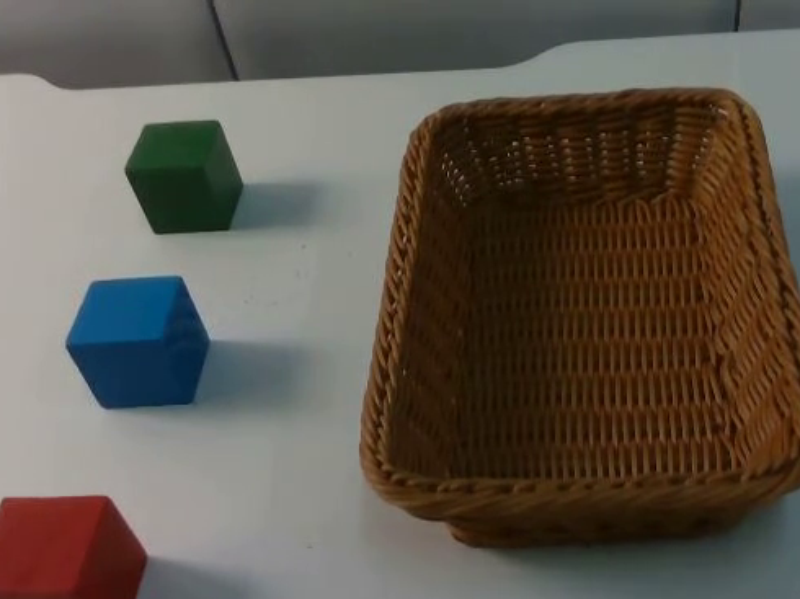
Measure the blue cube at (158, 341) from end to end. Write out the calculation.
True span ≈ 7.8 cm
Edge pixels: (66, 347), (209, 338)
Apparent span = √((209 - 66)² + (347 - 338)²) = 143 px
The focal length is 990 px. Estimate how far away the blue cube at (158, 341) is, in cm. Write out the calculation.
Distance = focal length · true span / apparent span = 990 · 7.8 / 143 = 54.0 cm
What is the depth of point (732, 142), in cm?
56.0
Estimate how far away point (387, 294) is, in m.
0.490
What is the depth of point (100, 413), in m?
0.545
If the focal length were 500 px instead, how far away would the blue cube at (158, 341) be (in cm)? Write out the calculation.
Distance = focal length · true span / apparent span = 500 · 7.8 / 143 = 27.3 cm
